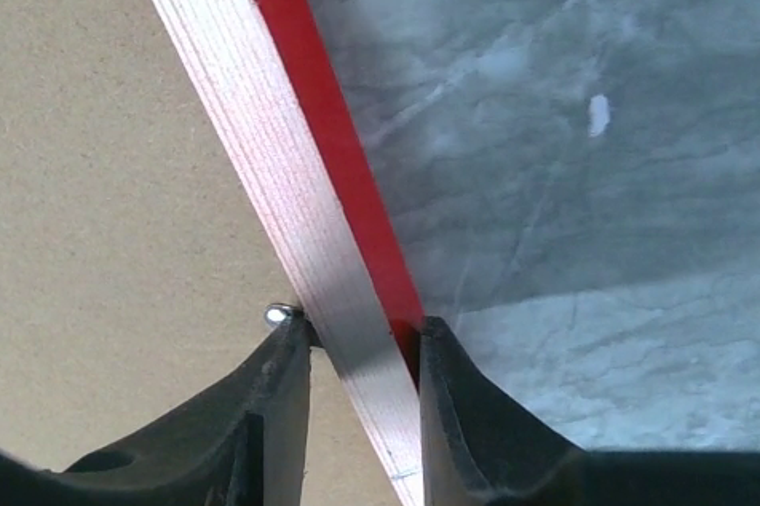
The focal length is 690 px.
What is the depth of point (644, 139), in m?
0.12
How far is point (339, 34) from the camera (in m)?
0.12
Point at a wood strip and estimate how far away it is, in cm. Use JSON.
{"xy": [278, 114], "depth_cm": 12.7}
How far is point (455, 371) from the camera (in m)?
0.11
